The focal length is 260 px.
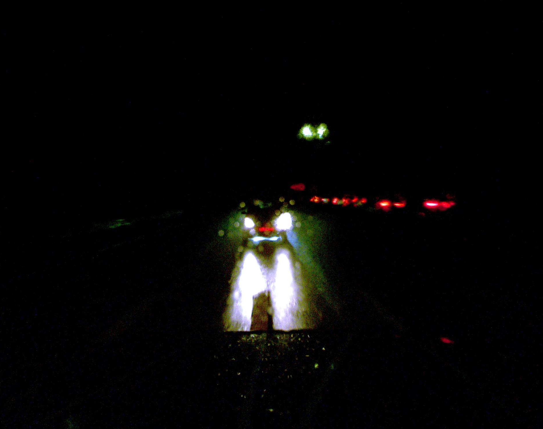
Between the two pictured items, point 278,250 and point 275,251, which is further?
point 278,250

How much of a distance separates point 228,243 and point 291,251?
2.75m

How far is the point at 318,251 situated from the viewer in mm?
7911

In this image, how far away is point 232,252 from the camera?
8.06 meters

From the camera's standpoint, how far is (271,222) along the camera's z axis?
936cm

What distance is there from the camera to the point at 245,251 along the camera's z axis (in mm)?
8150

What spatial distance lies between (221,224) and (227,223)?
0.67 metres

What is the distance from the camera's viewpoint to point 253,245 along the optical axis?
28.9 feet

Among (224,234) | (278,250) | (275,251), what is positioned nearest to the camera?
(275,251)

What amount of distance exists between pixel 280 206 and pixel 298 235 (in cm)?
144

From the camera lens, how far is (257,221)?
890 cm

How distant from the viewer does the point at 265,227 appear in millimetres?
9328

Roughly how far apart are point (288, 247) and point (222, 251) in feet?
6.89

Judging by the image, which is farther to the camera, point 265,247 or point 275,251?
point 265,247

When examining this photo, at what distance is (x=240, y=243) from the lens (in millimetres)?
9440

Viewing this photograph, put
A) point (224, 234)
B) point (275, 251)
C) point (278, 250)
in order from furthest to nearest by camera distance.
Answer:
point (224, 234)
point (278, 250)
point (275, 251)

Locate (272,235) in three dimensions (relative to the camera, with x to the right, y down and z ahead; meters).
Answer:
(0.03, 0.71, 9.05)

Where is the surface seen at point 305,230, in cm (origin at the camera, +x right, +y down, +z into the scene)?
(159, 76, 1242)

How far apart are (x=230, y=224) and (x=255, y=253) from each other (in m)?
8.18

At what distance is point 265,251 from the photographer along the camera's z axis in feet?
30.0

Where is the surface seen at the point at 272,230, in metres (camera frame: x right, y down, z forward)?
(0.02, 0.55, 8.90)

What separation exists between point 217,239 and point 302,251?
13.7ft
